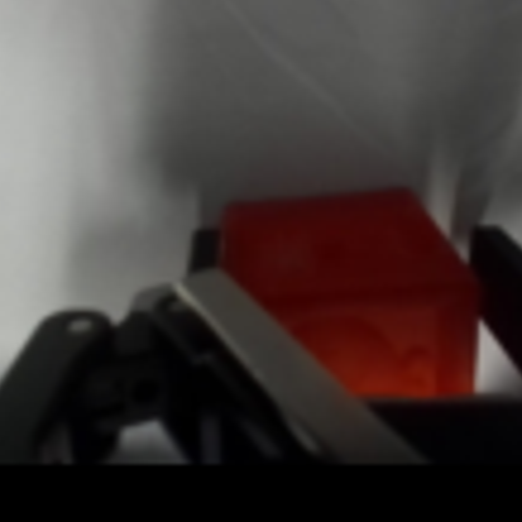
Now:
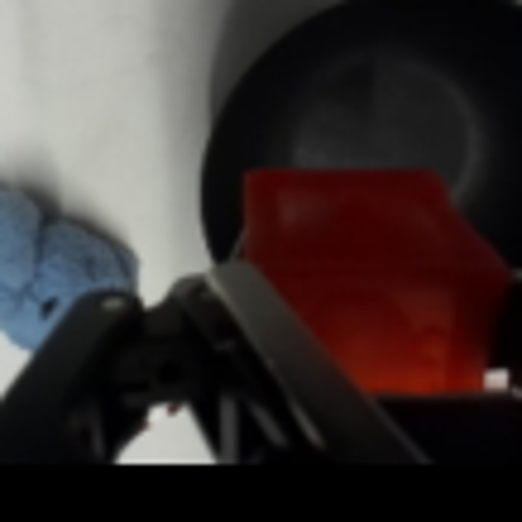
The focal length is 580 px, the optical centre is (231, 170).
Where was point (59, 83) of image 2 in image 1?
hidden
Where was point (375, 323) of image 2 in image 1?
moved
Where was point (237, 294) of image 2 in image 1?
on the gripper
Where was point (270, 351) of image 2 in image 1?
on the gripper
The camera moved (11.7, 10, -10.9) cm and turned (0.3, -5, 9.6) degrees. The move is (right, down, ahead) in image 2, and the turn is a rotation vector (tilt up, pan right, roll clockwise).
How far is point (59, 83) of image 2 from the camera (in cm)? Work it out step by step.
In image 1: hidden, so can't triangulate
Depth by eye ≈ 28.9 cm
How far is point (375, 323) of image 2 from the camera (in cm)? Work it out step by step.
In image 1: it moved, so can't triangulate
Depth by eye ≈ 12.1 cm
